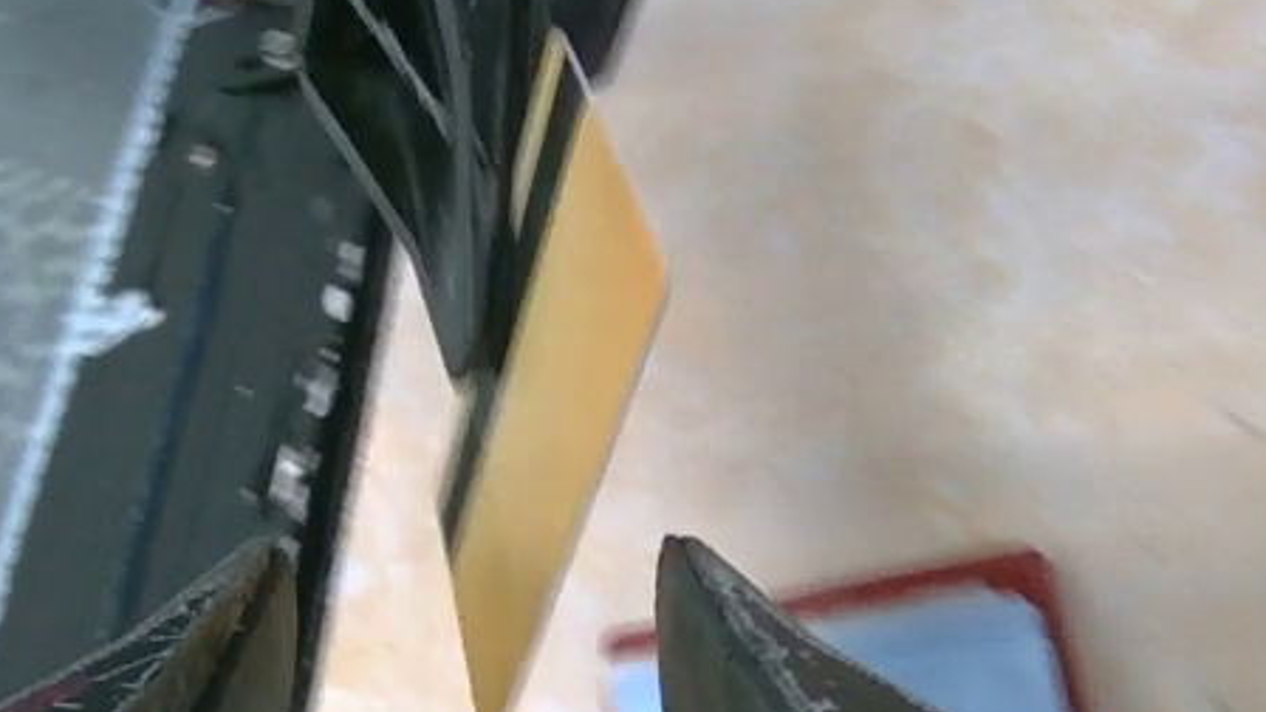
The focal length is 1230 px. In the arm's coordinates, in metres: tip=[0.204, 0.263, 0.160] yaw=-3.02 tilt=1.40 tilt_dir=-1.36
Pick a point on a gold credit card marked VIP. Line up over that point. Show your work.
Gold credit card marked VIP: at (543, 416)
Where the gripper would land: (511, 594)
Offset right in the picture ≈ 0.010 m
Offset up in the picture ≈ 0.018 m
Picture right, in the arm's axes = (cos(yaw), sin(yaw)) = (cos(-3.02), sin(-3.02)) = (-0.993, -0.121)
Picture up, in the arm's axes = (-sin(yaw), cos(yaw)) = (0.121, -0.993)
Move = offset right * picture right + offset up * picture up = 0.010 * (-0.993, -0.121) + 0.018 * (0.121, -0.993) = (-0.008, -0.019) m
New position = tip + move = (0.204, 0.263) + (-0.008, -0.019) = (0.196, 0.244) m
Length of the move = sqrt((-0.008)^2 + (-0.019)^2) = 0.021 m
Lined up before moving (within 0.02 m)? 0.021 >= 0.02, so no
